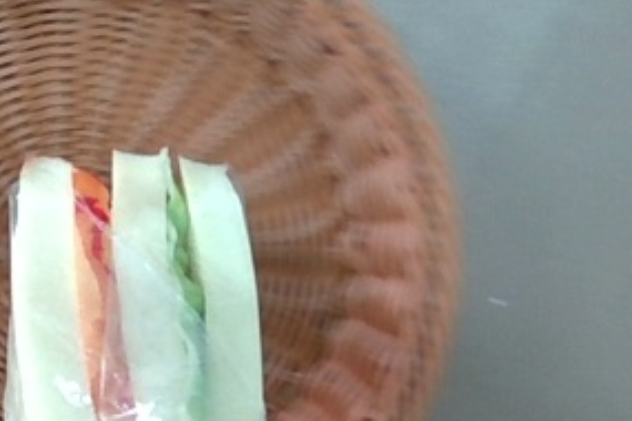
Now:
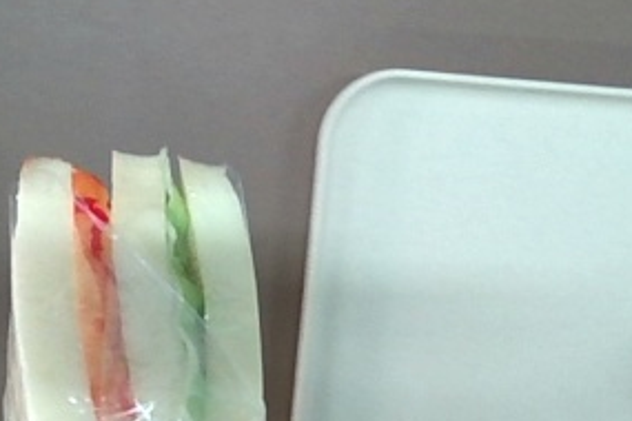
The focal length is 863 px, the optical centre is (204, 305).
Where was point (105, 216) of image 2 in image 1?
moved
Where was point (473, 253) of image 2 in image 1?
out of view
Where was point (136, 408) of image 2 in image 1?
moved
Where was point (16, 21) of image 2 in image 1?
out of view
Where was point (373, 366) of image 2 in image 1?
out of view
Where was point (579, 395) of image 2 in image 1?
out of view
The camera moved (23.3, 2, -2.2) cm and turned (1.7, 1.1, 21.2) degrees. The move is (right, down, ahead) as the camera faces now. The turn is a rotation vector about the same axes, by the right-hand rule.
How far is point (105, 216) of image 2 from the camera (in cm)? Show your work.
Match in image 1: it moved, so can't triangulate
Depth by eye ~ 17.7 cm
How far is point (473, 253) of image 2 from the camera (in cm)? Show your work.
Match in image 1: out of view, so can't triangulate
Depth by eye ~ 40.2 cm
